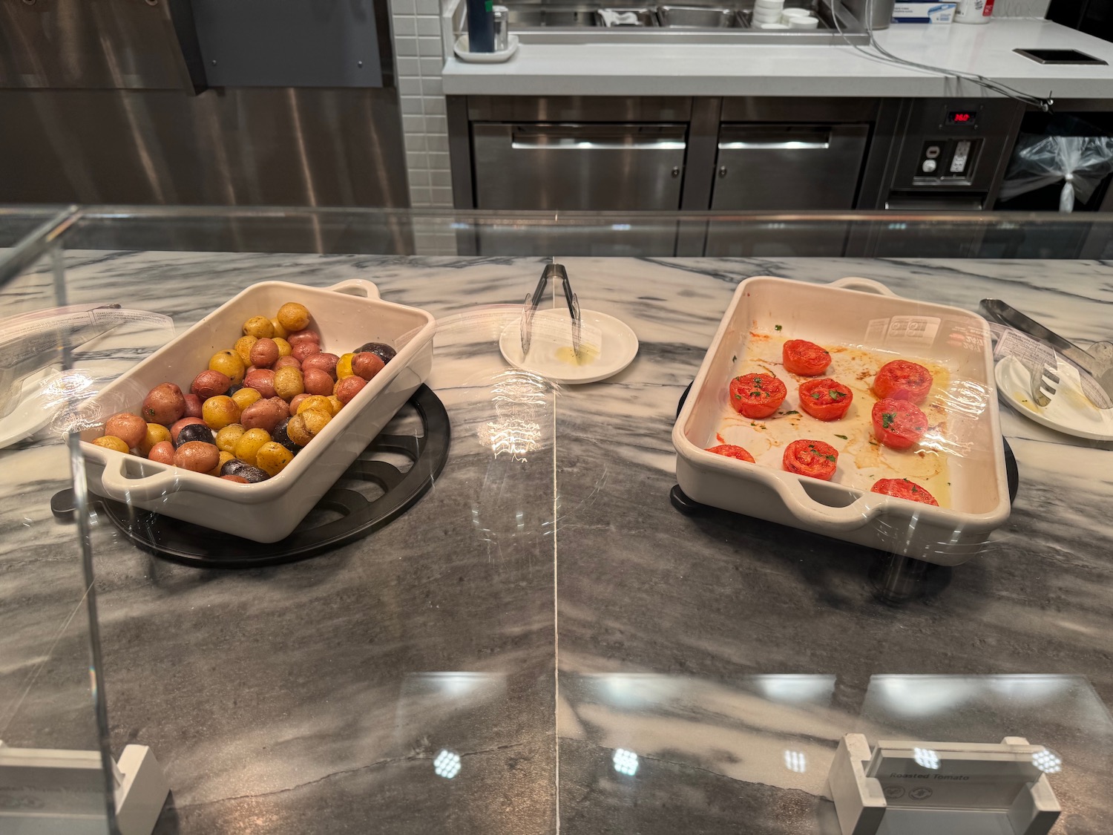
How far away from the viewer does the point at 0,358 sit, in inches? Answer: 40.8 inches.
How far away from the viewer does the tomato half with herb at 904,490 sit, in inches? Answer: 35.6 inches.
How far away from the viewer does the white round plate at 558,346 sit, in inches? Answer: 45.1 inches.
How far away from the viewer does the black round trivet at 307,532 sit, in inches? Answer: 36.5 inches.
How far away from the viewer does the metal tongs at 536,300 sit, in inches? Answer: 46.8 inches.
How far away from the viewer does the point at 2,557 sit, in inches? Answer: 32.9 inches.
